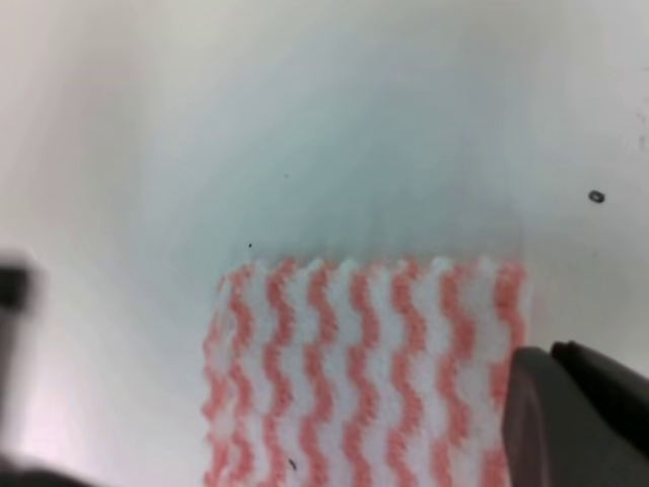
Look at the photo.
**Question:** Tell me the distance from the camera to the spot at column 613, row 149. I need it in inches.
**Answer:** 5.7 inches

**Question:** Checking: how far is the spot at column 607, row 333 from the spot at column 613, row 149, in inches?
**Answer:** 1.7 inches

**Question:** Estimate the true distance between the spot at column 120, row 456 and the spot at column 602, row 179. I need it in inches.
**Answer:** 6.4 inches

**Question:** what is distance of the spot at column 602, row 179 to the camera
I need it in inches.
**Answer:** 5.7 inches

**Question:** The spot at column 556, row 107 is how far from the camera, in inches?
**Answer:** 6.0 inches

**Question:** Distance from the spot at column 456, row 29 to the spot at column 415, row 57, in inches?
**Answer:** 0.5 inches

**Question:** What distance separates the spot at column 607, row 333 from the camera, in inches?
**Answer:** 5.7 inches

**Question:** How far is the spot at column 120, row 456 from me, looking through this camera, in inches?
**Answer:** 7.8 inches

